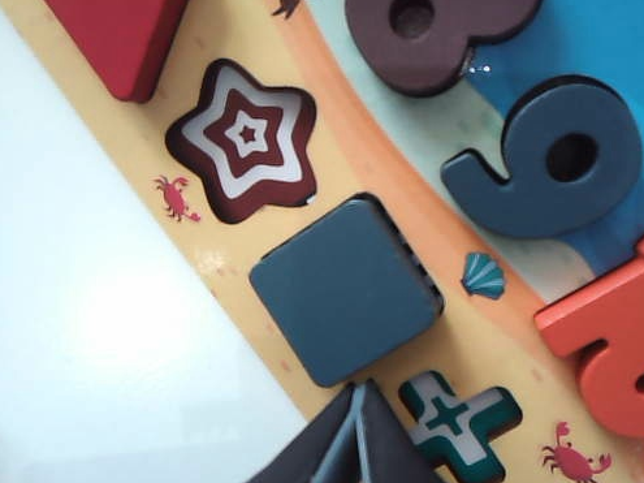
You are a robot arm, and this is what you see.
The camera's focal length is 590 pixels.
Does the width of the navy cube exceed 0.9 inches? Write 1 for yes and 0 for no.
1
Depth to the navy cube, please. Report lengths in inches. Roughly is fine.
Approximately 5 inches.
